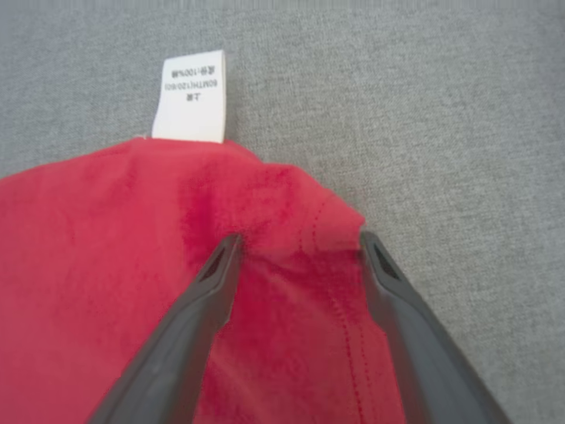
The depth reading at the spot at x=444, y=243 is ten centimetres.
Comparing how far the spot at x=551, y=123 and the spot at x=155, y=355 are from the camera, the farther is the spot at x=551, y=123.
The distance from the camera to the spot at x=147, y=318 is eleven centimetres.
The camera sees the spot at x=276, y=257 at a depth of eleven centimetres.
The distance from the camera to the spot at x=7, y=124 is fourteen centimetres.
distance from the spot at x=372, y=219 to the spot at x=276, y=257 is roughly four centimetres
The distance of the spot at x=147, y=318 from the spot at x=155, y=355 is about five centimetres.
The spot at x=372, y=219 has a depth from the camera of ten centimetres.
